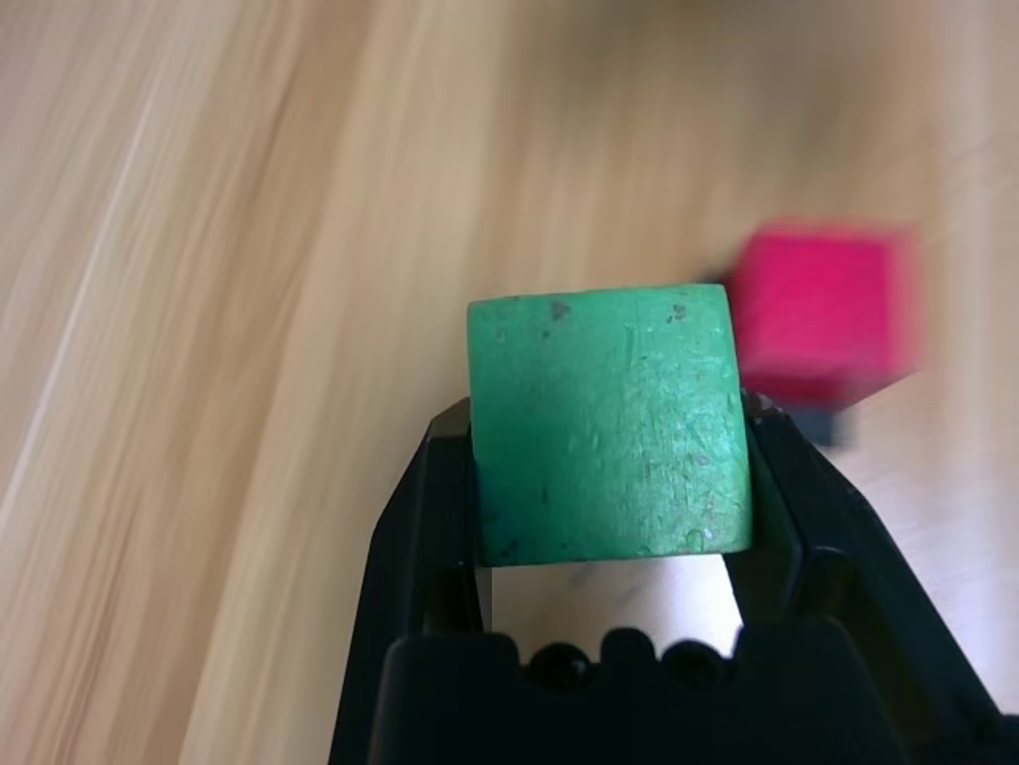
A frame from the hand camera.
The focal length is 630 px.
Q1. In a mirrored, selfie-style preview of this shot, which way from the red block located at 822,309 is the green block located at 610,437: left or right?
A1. right

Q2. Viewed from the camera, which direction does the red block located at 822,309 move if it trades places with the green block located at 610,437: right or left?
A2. left

